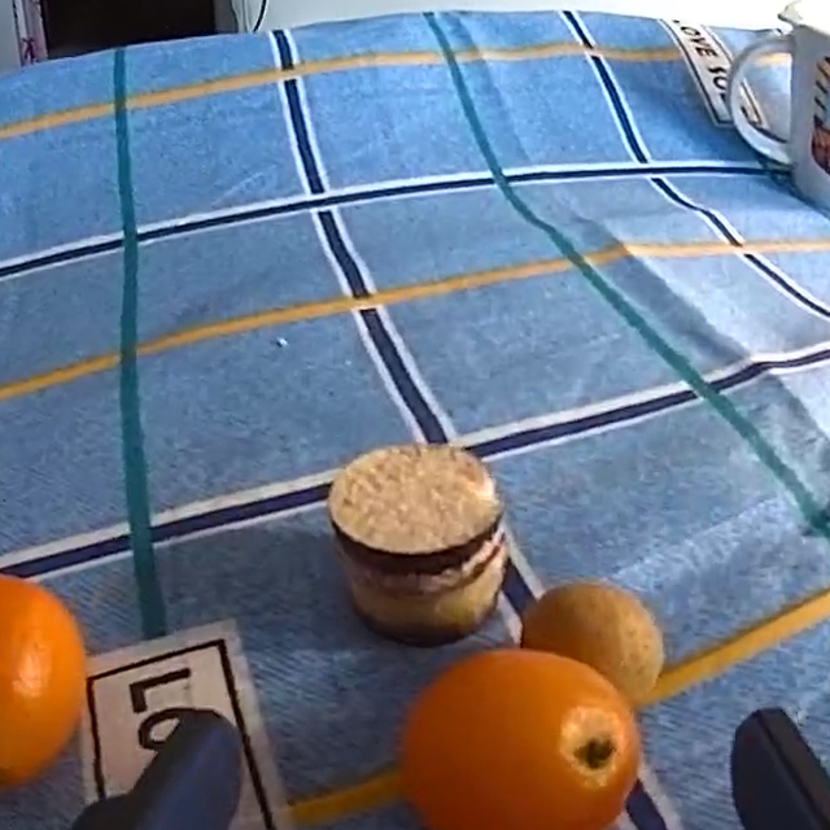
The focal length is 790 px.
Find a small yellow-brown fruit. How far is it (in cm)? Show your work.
Location: (594, 636)
Endpoints: (538, 596), (663, 668)
Size in pixels = √((663 - 538)² + (668 - 596)²) = 144 px
Real size ≈ 2.6 cm
Distance = focal length × real size / size in pixels = 790 × 2.6 / 144 = 14.3 cm
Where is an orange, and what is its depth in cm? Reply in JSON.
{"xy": [520, 752], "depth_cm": 10.8}
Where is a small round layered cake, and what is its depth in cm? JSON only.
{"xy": [419, 555], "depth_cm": 14.0}
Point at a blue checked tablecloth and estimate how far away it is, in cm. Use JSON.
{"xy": [637, 352], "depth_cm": 23.3}
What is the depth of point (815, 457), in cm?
20.1
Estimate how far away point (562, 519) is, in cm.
18.5
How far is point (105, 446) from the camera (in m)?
0.195
